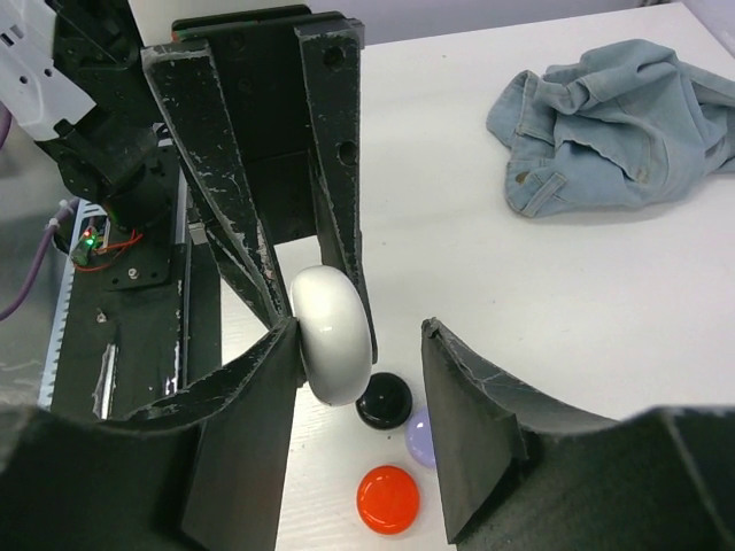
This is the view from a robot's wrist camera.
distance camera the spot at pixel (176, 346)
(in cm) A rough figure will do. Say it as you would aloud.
forty-three centimetres
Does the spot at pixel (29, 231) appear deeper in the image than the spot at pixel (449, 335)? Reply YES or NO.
YES
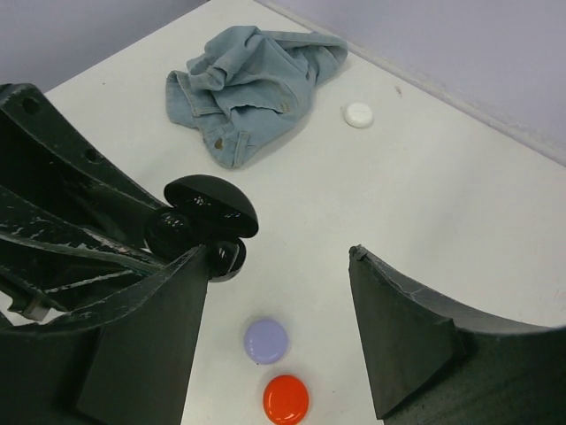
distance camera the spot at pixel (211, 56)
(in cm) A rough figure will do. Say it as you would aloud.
fifty-three centimetres
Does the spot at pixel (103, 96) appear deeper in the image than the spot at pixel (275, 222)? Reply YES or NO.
YES
